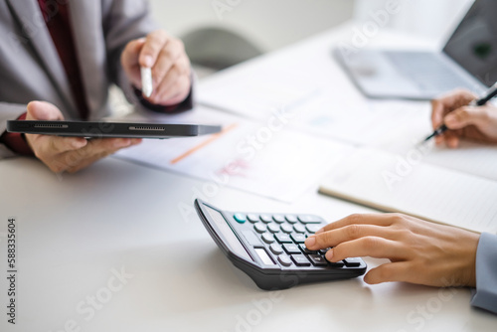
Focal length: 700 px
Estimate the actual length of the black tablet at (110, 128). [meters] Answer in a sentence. The physical length of the black tablet at (110, 128) comes to roughly 0.220 meters.
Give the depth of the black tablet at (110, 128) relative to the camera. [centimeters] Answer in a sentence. Relative to the camera, the black tablet at (110, 128) sits at a depth of 72.1 centimeters.
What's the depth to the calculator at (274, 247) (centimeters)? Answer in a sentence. The z-distance from the camera to the calculator at (274, 247) is 69.3 centimeters.
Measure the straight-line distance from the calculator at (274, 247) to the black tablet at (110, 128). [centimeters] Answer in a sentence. Measured point to point, the calculator at (274, 247) and the black tablet at (110, 128) are 20.8 centimeters apart.
